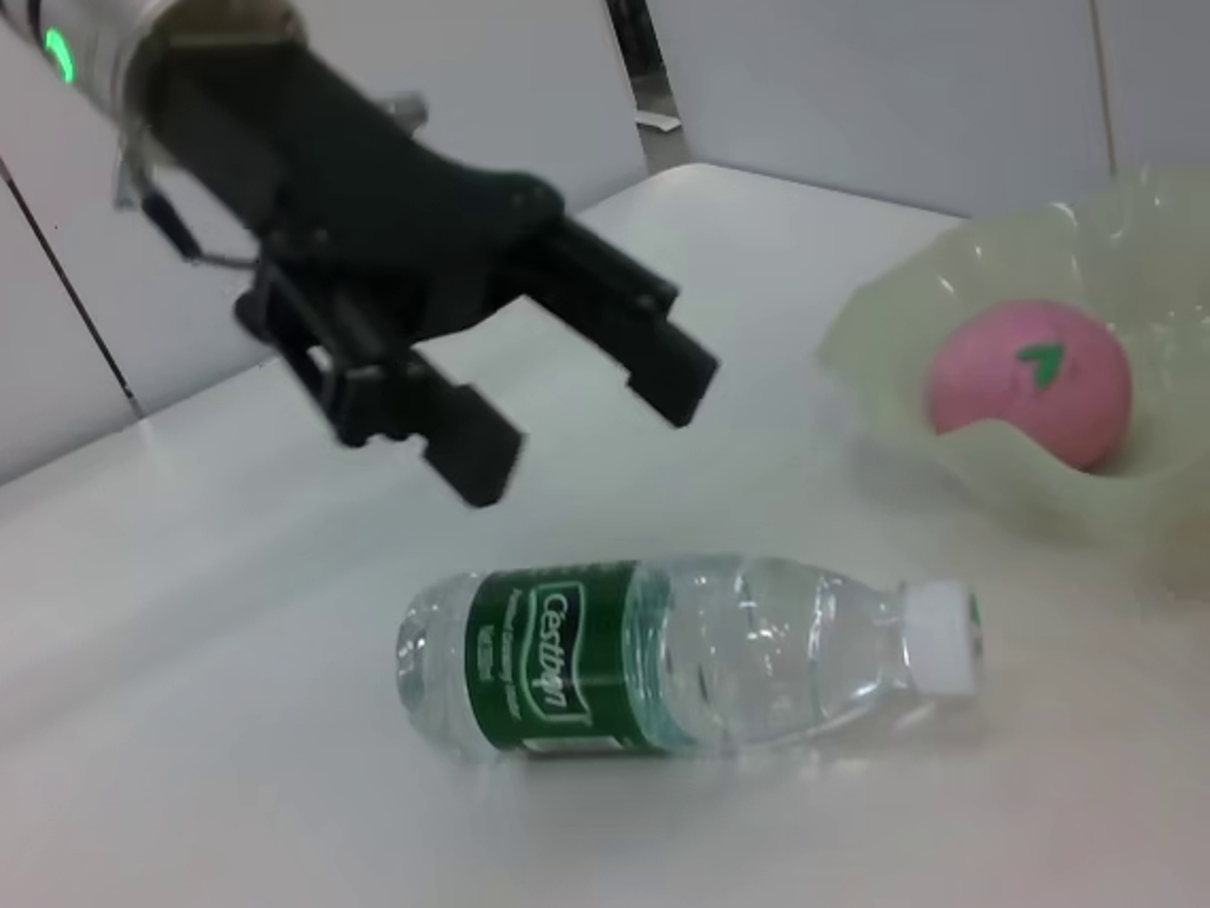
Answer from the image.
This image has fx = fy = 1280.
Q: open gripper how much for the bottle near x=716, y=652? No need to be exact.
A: 6 cm
